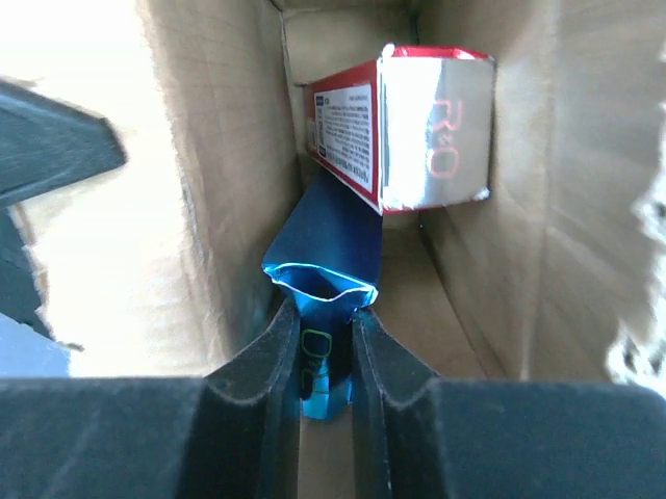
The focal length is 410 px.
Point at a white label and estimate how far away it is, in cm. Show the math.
Position in the image: (346, 108)
Edges: (342, 88), (345, 173)
Apparent size = √((345 − 342)² + (173 − 88)²) = 85 px
Physical size ≈ 3.5 cm
Distance from the camera = focal length × physical size ÷ apparent size = 410 × 3.5 ÷ 85 = 16.9 cm
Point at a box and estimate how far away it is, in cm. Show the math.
Position in the image: (399, 124)
Edges: (393, 212), (401, 45)
Apparent size = √((401 − 393)² + (212 − 45)²) = 167 px
Physical size ≈ 5.1 cm
Distance from the camera = focal length × physical size ÷ apparent size = 410 × 5.1 ÷ 167 = 12.5 cm
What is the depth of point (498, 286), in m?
0.142
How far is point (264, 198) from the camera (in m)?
0.195
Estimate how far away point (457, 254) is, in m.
0.189
